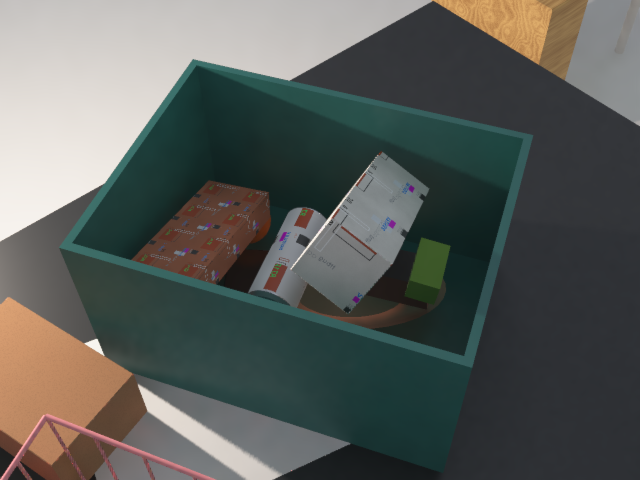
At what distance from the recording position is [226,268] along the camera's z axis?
0.889 m

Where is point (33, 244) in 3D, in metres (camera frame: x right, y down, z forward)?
(-0.376, 0.006, 1.047)

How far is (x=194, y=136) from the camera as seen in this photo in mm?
978

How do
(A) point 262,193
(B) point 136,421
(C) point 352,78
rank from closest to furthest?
(B) point 136,421 → (A) point 262,193 → (C) point 352,78

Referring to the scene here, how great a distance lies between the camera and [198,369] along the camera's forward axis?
0.857 metres

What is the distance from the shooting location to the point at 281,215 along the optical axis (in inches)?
42.15

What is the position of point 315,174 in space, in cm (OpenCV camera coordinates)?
(-0.6, -8.2, 100.4)

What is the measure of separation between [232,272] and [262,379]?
0.211 metres

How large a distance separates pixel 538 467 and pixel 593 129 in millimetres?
548

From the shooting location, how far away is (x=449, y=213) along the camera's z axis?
3.198 ft

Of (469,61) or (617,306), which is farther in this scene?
(469,61)

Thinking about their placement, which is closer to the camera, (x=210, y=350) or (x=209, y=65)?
(x=210, y=350)

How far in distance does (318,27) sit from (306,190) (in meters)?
1.571

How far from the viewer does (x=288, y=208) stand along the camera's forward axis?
3.524 feet

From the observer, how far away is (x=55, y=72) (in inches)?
92.83

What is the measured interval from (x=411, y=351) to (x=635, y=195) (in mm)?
560

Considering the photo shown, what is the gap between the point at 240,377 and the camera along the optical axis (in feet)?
2.748
